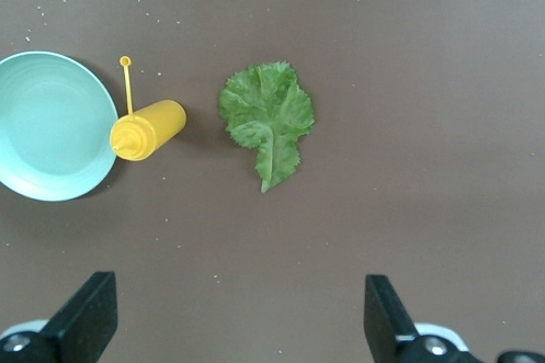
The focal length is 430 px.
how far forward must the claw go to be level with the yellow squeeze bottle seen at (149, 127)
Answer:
271 mm
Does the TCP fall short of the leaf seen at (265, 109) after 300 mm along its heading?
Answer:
Yes
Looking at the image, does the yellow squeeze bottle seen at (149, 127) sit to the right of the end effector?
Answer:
No
